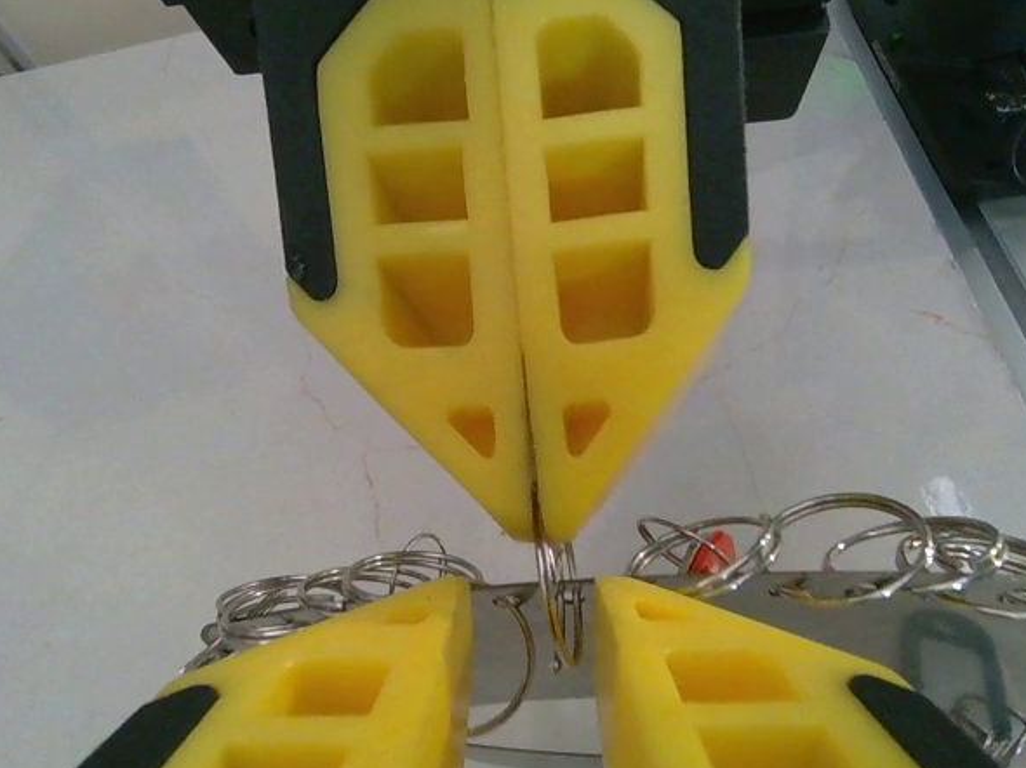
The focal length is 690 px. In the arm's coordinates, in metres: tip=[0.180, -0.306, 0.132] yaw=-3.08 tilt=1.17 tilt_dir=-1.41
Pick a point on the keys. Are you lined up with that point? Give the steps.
Keys: pixel (868, 558)
Going straight down, the gripper lands at: (532, 612)
Error right in the image ≈ 0.073 m
Error up in the image ≈ 0.052 m
Image right, in the arm's axes = (cos(yaw), sin(yaw)) = (cos(-3.08), sin(-3.08)) = (-0.998, -0.062)
Image up, in the arm's axes = (-sin(yaw), cos(yaw)) = (0.062, -0.998)
Move = error right × image right + error up × image up = 0.073 × (-0.998, -0.062) + 0.052 × (0.062, -0.998) = (-0.070, -0.056) m
New position = tip + move = (0.180, -0.306) + (-0.070, -0.056) = (0.110, -0.362) m
Length of the move = √((-0.070)² + (-0.056)²) = 0.090 m
Lined up (within 0.02 m)? 0.090 ≥ 0.02, so no
